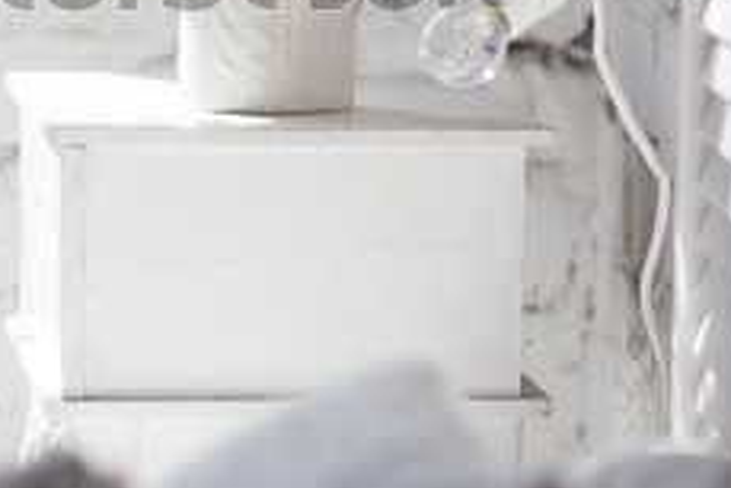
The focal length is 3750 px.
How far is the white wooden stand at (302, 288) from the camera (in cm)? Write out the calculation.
Opposite edges: (19, 280), (524, 280)
True size ≈ 35.5 cm
Apparent size = 524 - 19 = 505 px
Depth = focal length * true size / apparent size = 3750 * 35.5 / 505 = 263.6 cm
